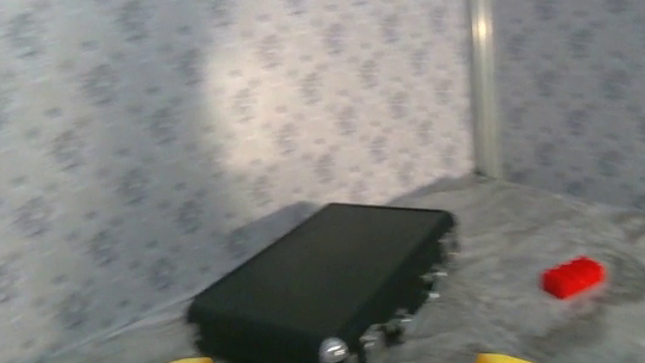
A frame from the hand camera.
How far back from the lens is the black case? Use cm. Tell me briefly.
I'd estimate 47.7 centimetres.
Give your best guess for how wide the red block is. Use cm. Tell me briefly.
Something like 3.6 centimetres.
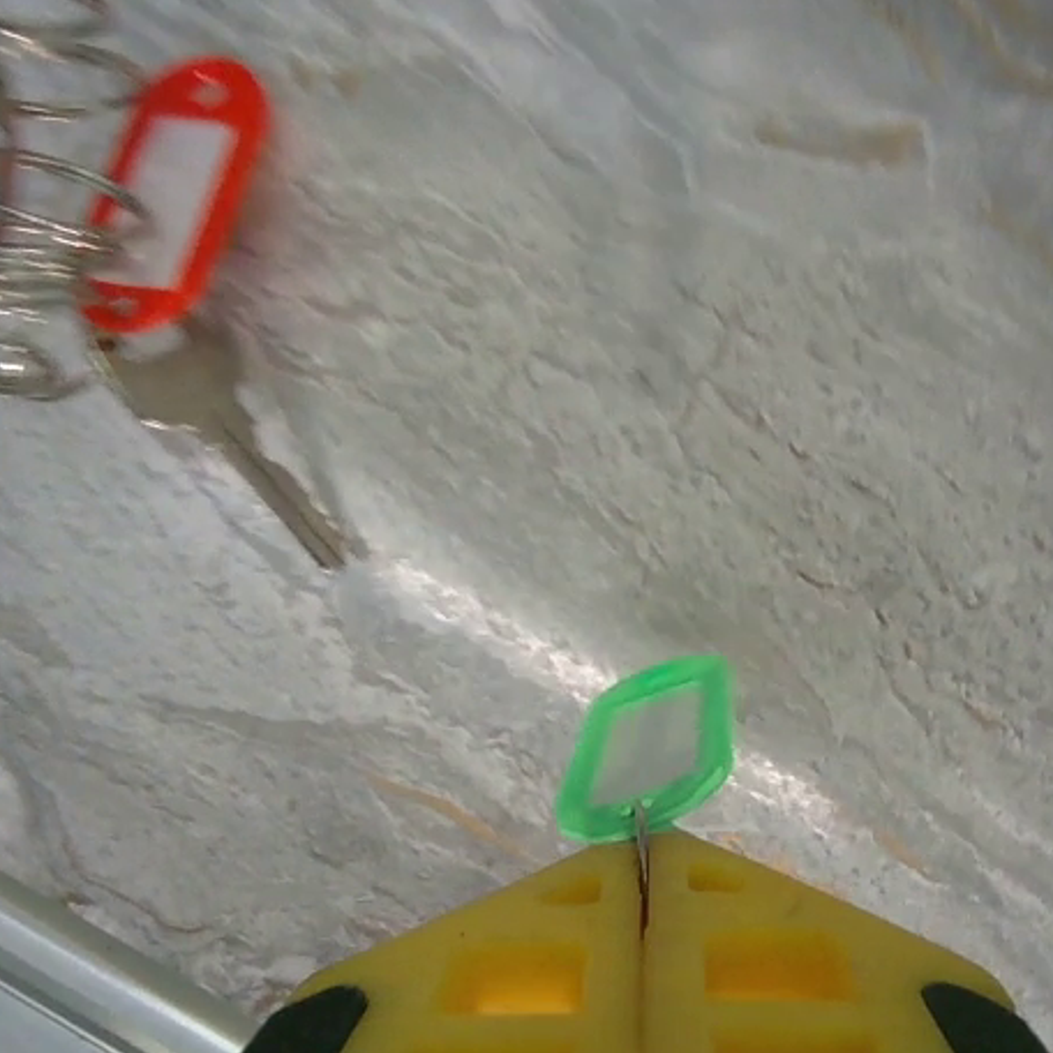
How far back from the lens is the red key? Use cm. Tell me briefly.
I'd estimate 14.0 centimetres.
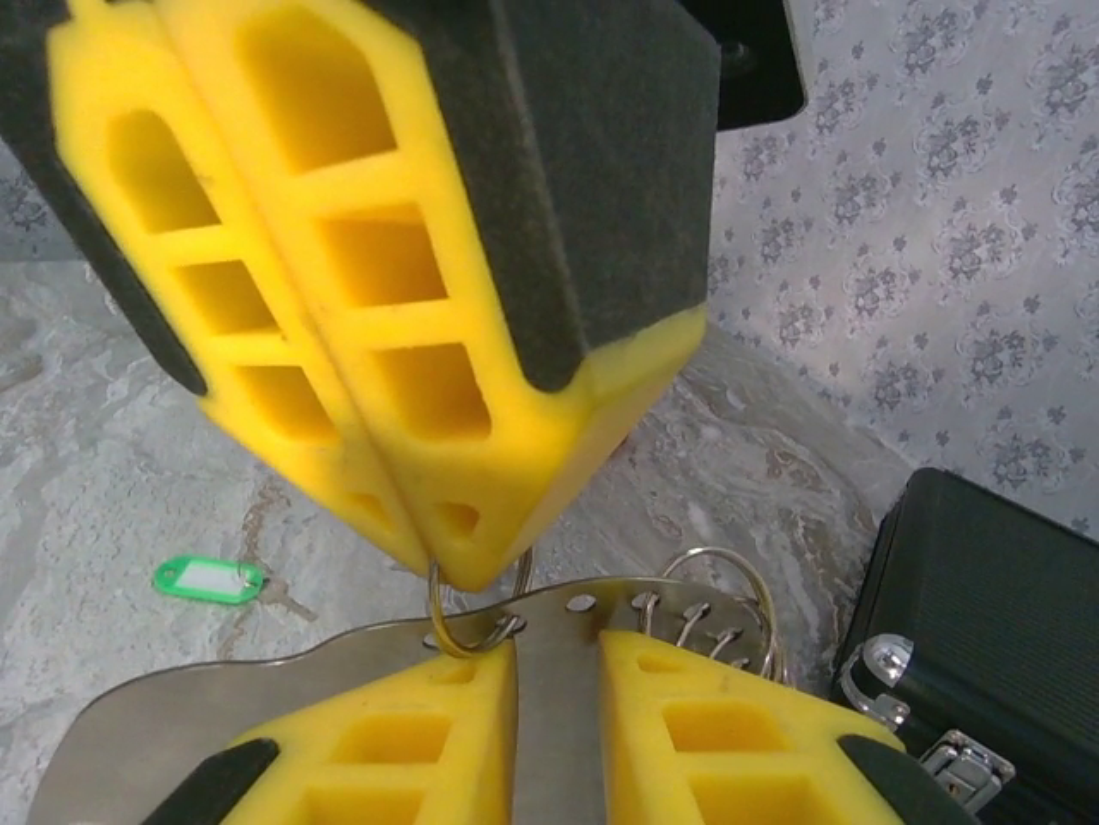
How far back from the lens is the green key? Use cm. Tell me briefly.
I'd estimate 31.4 centimetres.
